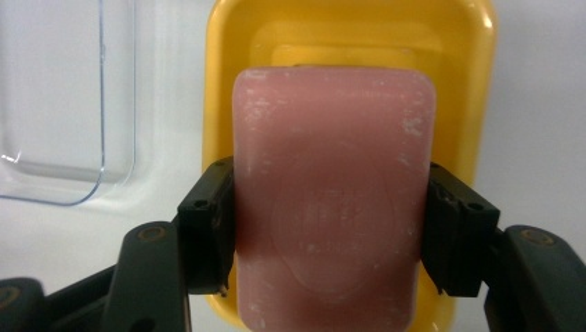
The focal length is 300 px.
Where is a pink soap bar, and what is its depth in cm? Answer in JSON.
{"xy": [335, 122], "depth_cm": 6.6}
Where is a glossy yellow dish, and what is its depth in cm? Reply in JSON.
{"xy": [430, 36], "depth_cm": 10.7}
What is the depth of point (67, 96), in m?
0.158
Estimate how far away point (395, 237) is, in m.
0.072
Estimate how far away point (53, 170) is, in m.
0.166
